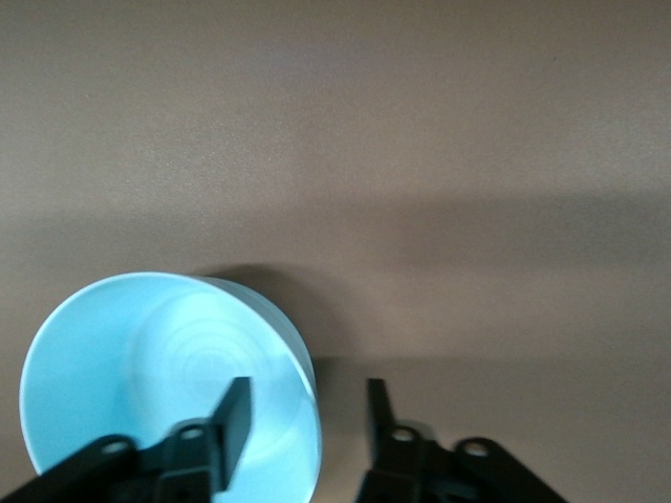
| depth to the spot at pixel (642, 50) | 151 mm |
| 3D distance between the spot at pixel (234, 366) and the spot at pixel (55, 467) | 87 mm |
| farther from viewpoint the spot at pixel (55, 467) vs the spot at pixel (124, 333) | The spot at pixel (124, 333) |
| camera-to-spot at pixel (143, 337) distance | 184 mm |
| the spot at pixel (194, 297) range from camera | 178 mm |
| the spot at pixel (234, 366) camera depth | 184 mm |
